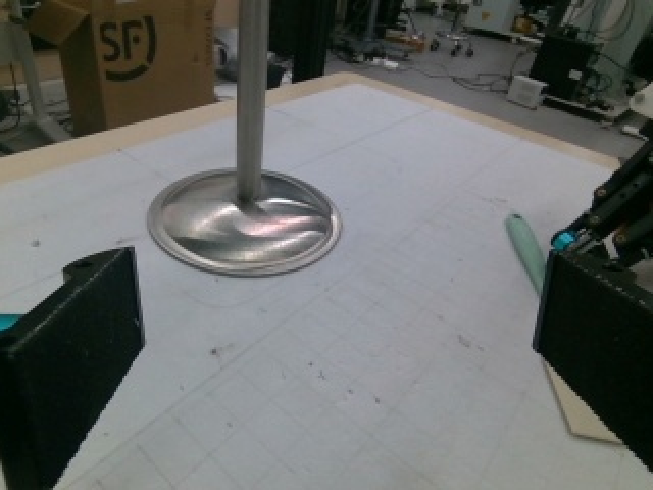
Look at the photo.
Q: In this picture, how far from the camera is the spot at pixel (x=254, y=135)? (Unit: m)
A: 0.307
Q: Depth ordering question: the spot at pixel (x=447, y=229) in front of the spot at pixel (x=160, y=384) relative to the camera? Return a boolean.
A: false
Q: The spot at pixel (x=164, y=295) or the spot at pixel (x=125, y=401), farther from camera?
A: spot at pixel (x=164, y=295)
Q: Work out how far the spot at pixel (x=276, y=423) is from the camera's viewpoint. (Unit: m)
A: 0.208
Q: In this picture, how far from the camera is the spot at pixel (x=241, y=366)? (Unit: m)
A: 0.232
